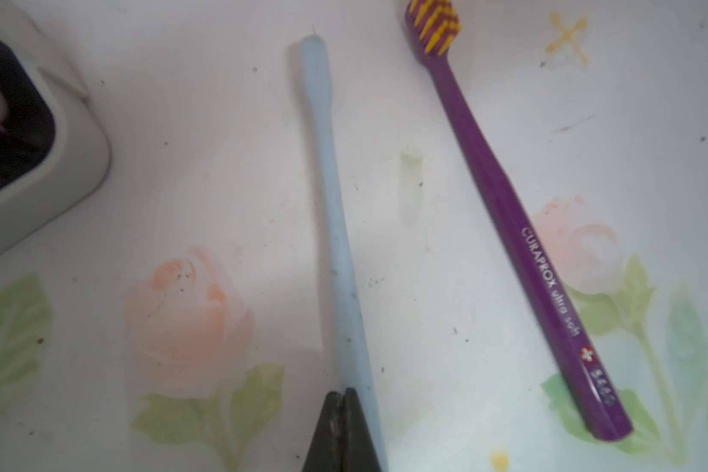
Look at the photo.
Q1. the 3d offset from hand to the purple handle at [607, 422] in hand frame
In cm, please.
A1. right by 9.9 centimeters, down by 1.6 centimeters, forward by 0.6 centimeters

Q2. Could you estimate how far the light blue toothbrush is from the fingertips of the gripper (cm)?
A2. 2.2 centimeters

